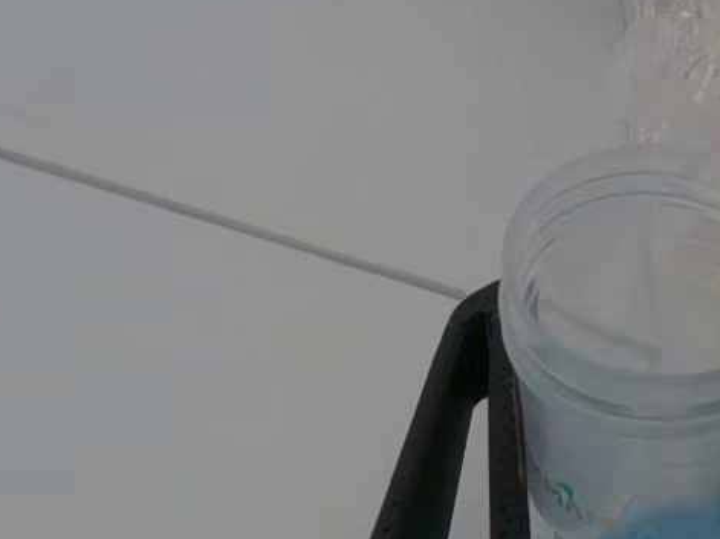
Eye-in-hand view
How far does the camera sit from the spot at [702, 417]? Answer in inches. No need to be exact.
Somewhere near 4 in.
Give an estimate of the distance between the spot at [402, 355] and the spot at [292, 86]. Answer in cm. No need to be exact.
They're about 14 cm apart.
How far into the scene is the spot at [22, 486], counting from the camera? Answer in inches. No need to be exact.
The camera is 14 in from the spot at [22, 486].
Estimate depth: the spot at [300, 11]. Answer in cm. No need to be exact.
Around 51 cm.
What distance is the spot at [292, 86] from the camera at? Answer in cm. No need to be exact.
I'd estimate 49 cm.
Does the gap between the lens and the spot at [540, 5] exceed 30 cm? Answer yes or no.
yes
